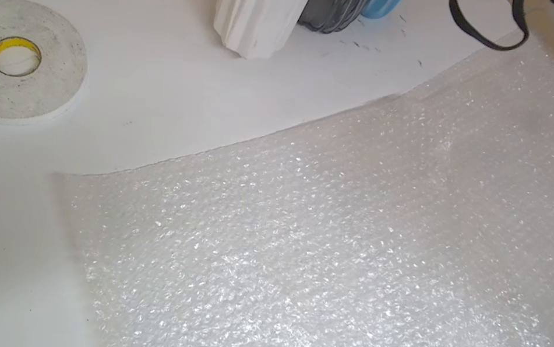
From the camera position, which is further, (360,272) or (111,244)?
(360,272)

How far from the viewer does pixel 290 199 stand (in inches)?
15.22

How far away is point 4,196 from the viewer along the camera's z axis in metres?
0.286

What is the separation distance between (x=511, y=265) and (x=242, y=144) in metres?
0.315

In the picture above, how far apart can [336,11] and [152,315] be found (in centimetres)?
38.1

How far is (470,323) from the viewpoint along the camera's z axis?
1.335 ft

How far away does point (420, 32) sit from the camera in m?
0.568

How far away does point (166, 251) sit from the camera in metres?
0.319

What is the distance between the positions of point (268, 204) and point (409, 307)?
163 mm

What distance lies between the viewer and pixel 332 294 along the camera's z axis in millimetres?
362

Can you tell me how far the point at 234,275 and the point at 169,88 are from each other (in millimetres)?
186

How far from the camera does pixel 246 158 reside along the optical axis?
0.387 metres

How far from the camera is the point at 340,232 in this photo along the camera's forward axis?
1.289 feet

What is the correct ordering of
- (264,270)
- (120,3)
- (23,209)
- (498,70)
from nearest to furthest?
(23,209) < (264,270) < (120,3) < (498,70)

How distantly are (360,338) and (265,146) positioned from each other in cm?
19.1

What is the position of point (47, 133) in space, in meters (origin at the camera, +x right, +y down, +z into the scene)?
(-0.204, -0.033, 0.321)

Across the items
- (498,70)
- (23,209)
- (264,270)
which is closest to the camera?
(23,209)

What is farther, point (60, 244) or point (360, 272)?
point (360, 272)

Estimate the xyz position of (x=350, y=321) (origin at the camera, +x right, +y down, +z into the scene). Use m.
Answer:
(0.063, 0.126, 0.358)

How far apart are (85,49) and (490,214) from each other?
46.1cm

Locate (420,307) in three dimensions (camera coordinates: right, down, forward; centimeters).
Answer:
(13.4, 12.2, 39.2)

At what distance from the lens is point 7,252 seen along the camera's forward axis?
10.68 inches
